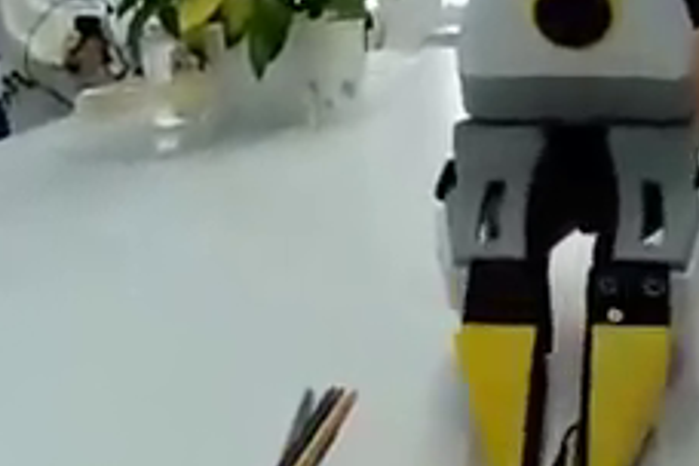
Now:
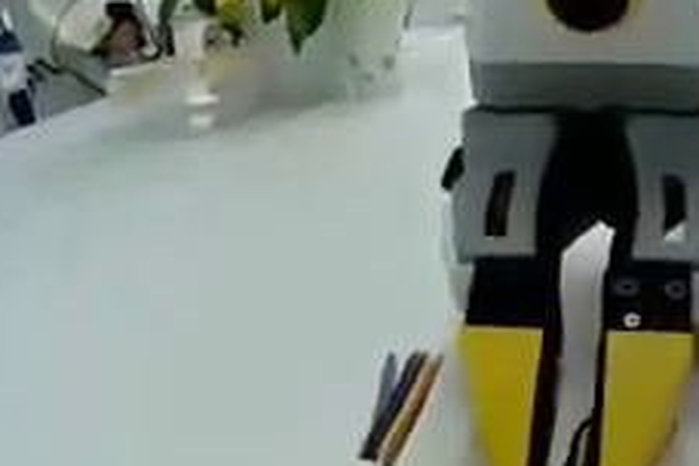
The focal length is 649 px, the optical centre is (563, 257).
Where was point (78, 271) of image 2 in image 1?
[35, 295]
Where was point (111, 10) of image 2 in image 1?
[80, 25]
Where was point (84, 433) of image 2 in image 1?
[29, 455]
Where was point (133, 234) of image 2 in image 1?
[89, 259]
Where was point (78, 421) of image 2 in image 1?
[24, 443]
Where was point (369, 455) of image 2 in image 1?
out of view
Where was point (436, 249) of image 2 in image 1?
[369, 284]
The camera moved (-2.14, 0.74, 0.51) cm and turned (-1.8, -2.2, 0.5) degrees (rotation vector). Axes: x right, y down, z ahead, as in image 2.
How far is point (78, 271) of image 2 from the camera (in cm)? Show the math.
Same point in image 1: (35, 295)
Lens distortion: too large to triangulate
Estimated depth ≈ 27.3 cm
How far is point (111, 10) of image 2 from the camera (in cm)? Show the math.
Same point in image 1: (80, 25)
Lens distortion: too large to triangulate
Estimated depth ≈ 101.1 cm
